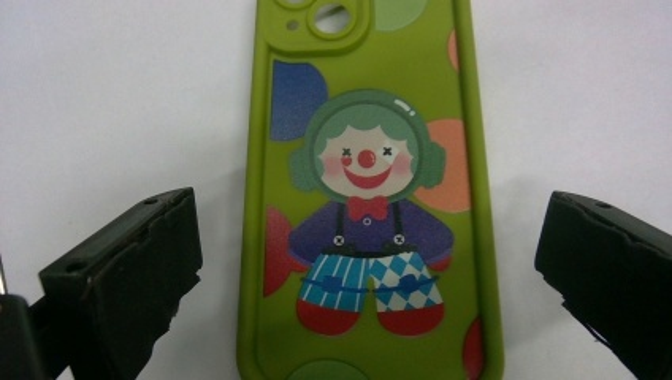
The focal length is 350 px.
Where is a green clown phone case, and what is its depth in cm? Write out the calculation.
Position in the image: (370, 303)
Opposite edges: (246, 190), (487, 190)
Size in pixels = 487 − 246 = 241 px
Actual size ≈ 7.5 cm
Depth = focal length × actual size ÷ size in pixels = 350 × 7.5 ÷ 241 = 10.9 cm
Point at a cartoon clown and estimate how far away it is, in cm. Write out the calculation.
Position in the image: (371, 239)
Opposite edges: (370, 91), (370, 292)
Size in pixels = 292 − 91 = 201 px
Actual size ≈ 6.4 cm
Depth = focal length × actual size ÷ size in pixels = 350 × 6.4 ÷ 201 = 11.1 cm
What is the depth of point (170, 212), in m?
0.078
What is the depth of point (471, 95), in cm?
11.1
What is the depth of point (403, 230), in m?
0.105
